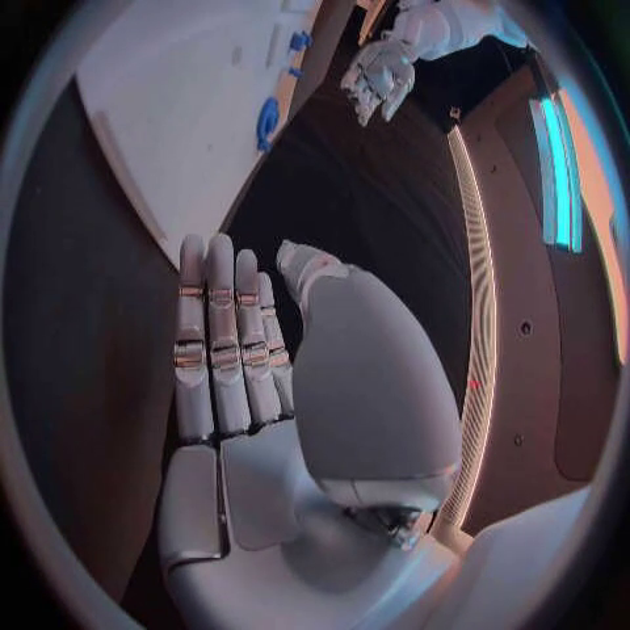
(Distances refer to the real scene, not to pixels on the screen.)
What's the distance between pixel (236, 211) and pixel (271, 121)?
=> 15.5 cm
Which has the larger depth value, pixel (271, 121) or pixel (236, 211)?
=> Pixel (236, 211)
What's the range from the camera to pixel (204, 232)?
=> 22.3 cm
